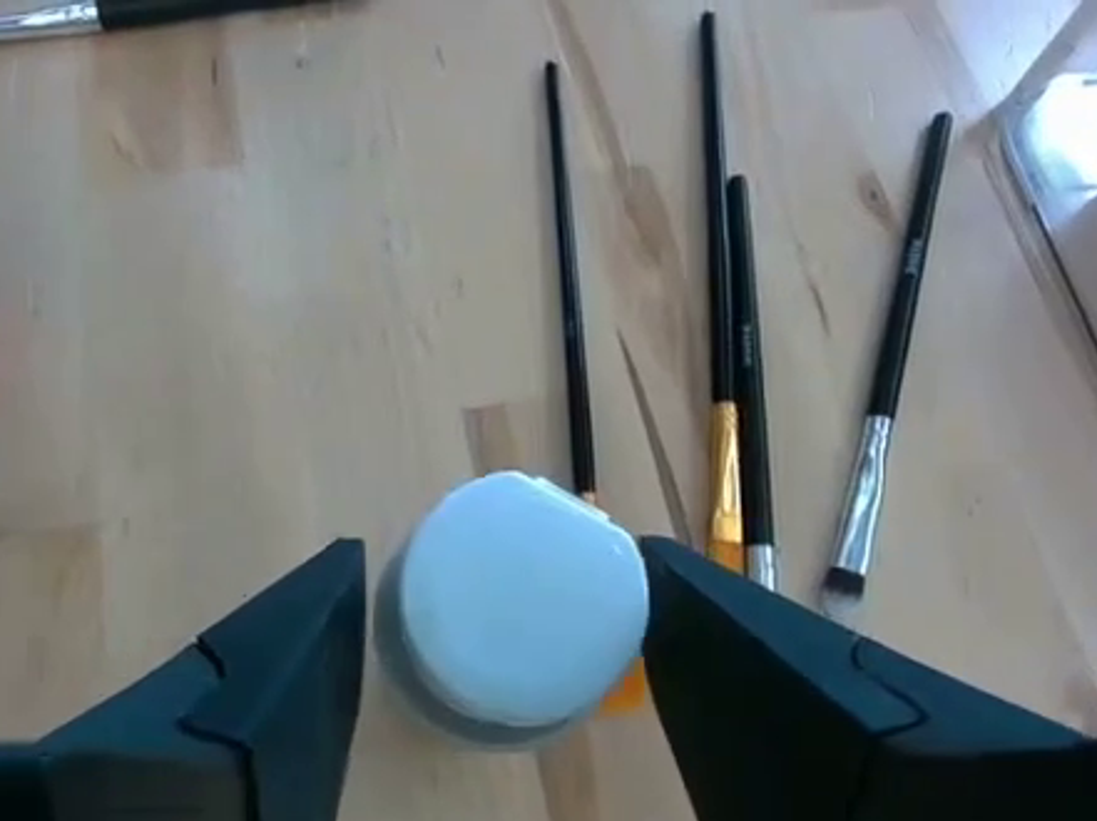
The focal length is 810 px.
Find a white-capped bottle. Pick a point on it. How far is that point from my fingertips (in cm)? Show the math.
Where the fingertips would meet: pixel (518, 580), depth ≈ 10.9 cm
White-capped bottle: pixel (516, 605), depth ≈ 8.5 cm
Ahead = object depth - fingertip depth = 8.5 - 10.9 = -2.4 cm
Right of the fingertips ≈ -0.3 cm
Down from the fingertips ≈ -0.1 cm
Straight-line distance = √(ahead² + right² + down²) = √((-2.4)² + (-0.3)² + (-0.1)²) = 2.4 cm
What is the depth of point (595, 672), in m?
0.083
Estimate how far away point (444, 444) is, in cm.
19.3
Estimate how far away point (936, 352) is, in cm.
21.0
